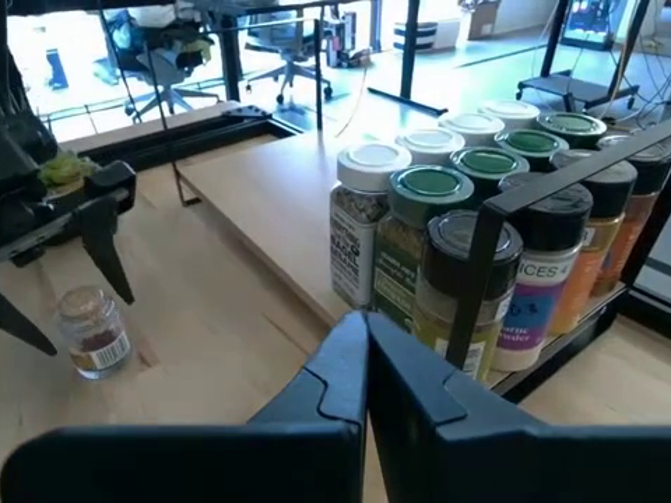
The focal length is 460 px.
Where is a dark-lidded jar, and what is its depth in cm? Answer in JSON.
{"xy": [443, 285], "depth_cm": 20.4}
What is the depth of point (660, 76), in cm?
310.8
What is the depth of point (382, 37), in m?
4.032
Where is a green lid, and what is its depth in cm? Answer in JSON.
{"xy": [431, 190], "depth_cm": 23.6}
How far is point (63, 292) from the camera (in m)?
0.410
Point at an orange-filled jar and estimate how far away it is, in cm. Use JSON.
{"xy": [611, 183], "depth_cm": 23.4}
